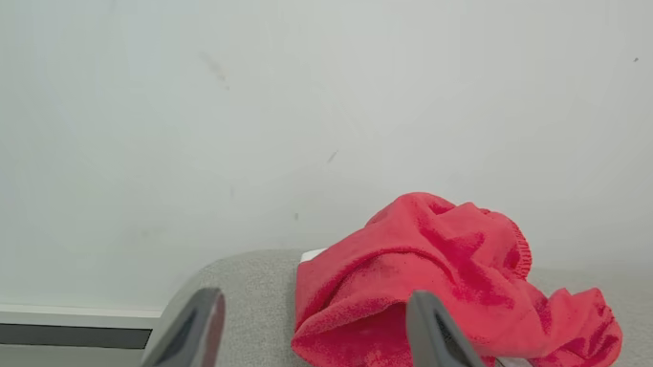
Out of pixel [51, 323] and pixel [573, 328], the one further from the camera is pixel [51, 323].
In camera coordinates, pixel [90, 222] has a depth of 60 cm.
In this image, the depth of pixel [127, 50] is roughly 54 cm.
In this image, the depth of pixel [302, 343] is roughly 25 cm.
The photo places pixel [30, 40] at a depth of 51 cm.
